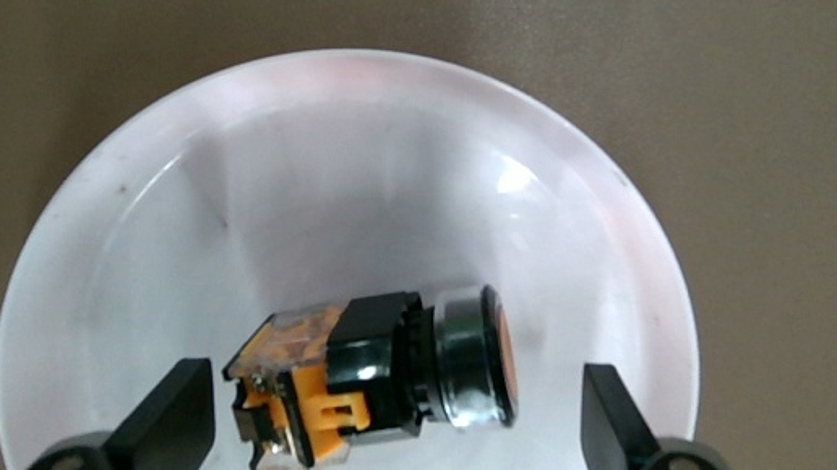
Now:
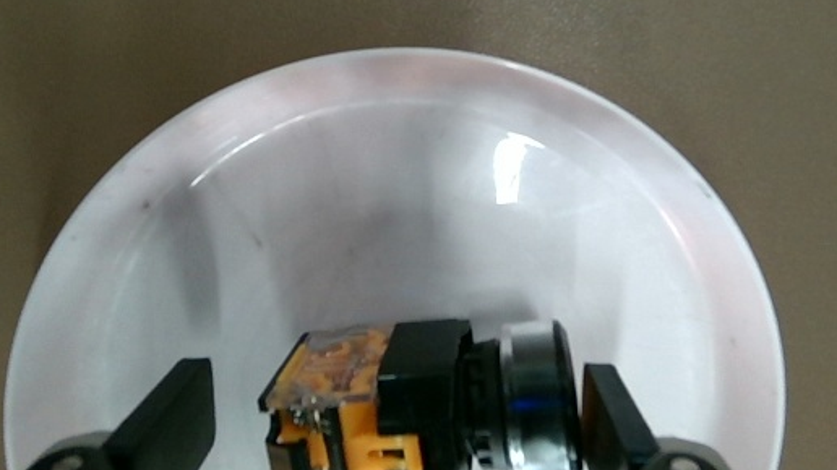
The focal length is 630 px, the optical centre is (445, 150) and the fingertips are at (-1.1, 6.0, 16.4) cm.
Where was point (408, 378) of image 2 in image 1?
[355, 343]
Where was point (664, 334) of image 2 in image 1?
[595, 312]
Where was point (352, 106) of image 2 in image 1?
[309, 102]
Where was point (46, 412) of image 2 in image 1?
[32, 378]
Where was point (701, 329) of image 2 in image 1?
[628, 309]
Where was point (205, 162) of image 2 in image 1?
[175, 150]
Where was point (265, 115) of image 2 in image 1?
[230, 108]
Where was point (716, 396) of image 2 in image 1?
[642, 369]
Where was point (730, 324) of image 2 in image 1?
[654, 305]
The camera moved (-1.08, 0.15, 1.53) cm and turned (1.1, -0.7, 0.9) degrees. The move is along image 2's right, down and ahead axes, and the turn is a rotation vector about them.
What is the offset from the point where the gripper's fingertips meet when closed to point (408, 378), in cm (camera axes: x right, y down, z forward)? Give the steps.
Same point in image 1: (355, 343)
Lens distortion: small
Corrected for the turn = (355, 343) rotated by (-1.1, 0.7, -0.9) degrees = (365, 357)
Disparity in x = 365 − 408 = -43 px
Pixels from centre = 365 − 445 = -80 px
Depth = (focal length × move right − pixels from centre × move ahead) ÷ disparity = (630 × (-1.08) − (-80) × 1.53) ÷ (-43) = (-680.4 − (-122.4)) ÷ (-43) = -558 ÷ (-43) = 13.0 cm
Right of the camera = (x − centre x) × depth ÷ focal length = (408 − 445) × 13.0 ÷ 630 = -0.8 cm
Down from the camera = (y − centre y) × depth ÷ focal length = (378 − 150) × 13.0 ÷ 630 = 4.7 cm
From the fingertips = (right, down, depth) − fingertips = (-0.8, 4.7, 13.0) − (-1.1, 6.0, 16.4) = (0.3, -1.3, -3.4) cm
Would closing now pinch that exact spot? maybe
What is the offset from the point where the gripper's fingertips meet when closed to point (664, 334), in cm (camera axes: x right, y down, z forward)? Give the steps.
Same point in image 1: (595, 312)
Lens distortion: small
Corrected for the turn = (595, 312) rotated by (-1.1, 0.7, -0.9) degrees = (607, 323)
Disparity in x = 607 − 664 = -57 px
Pixels from centre = 607 − 445 = 162 px
Depth = (focal length × move right − pixels from centre × move ahead) ÷ disparity = (630 × (-1.08) − 162 × 1.53) ÷ (-57) = (-680.4 − 247.86) ÷ (-57) = -928.26 ÷ (-57) = 16.3 cm
Right of the camera = (x − centre x) × depth ÷ focal length = (664 − 445) × 16.3 ÷ 630 = 5.7 cm
Down from the camera = (y − centre y) × depth ÷ focal length = (334 − 150) × 16.3 ÷ 630 = 4.8 cm
From the fingertips = (right, down, depth) − fingertips = (5.7, 4.8, 16.3) − (-1.1, 6.0, 16.4) = (6.8, -1.2, -0.1) cm
Would closing now pinch that exact spot? no
